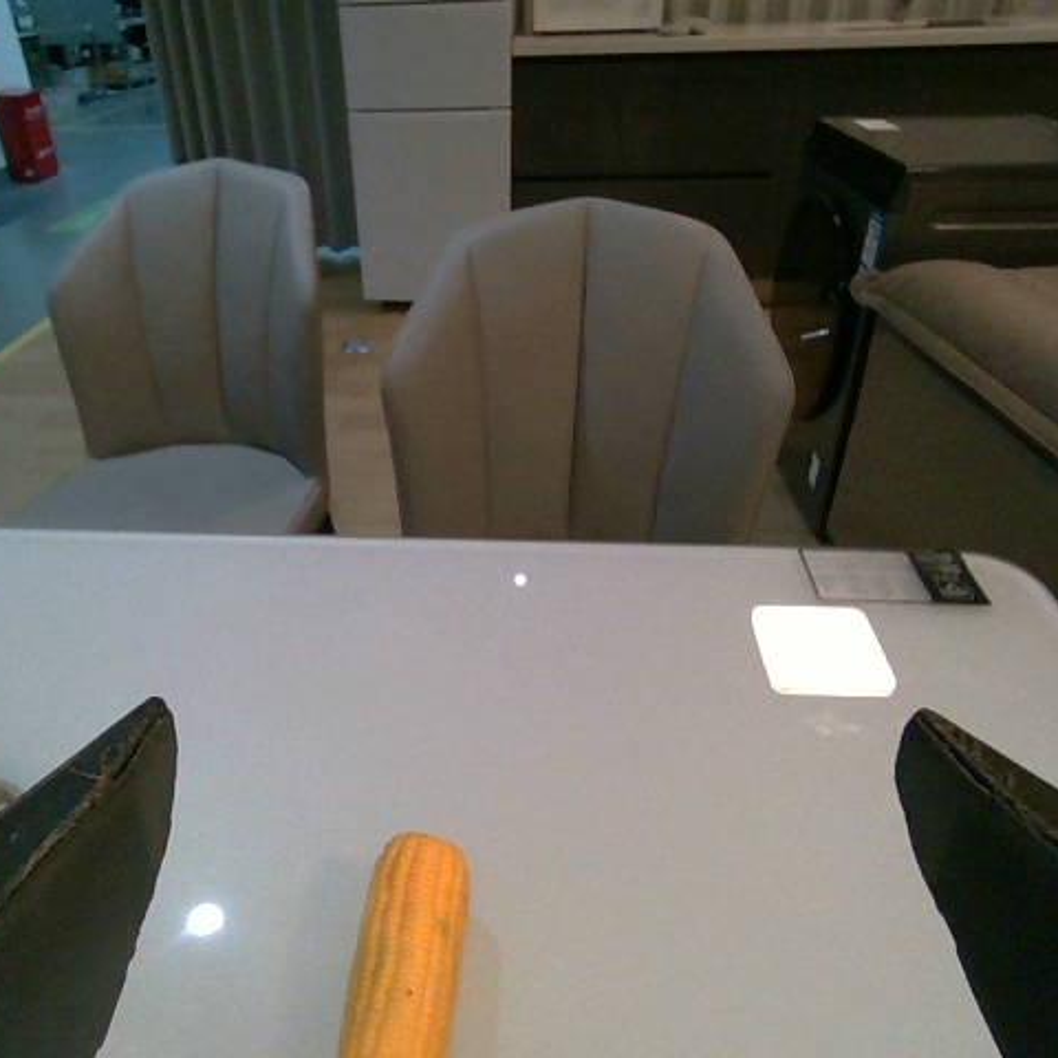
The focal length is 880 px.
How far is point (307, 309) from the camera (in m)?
1.276
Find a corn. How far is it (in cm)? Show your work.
Position in the image: (402, 992)
Opposite edges: (358, 941), (459, 956)
Size in the image = √((459 − 358)² + (956 − 941)²) = 102 px
Physical size ≈ 4.7 cm
Depth = focal length × physical size ÷ size in the image = 880 × 4.7 ÷ 102 = 40.5 cm
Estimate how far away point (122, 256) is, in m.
1.315
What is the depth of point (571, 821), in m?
0.529
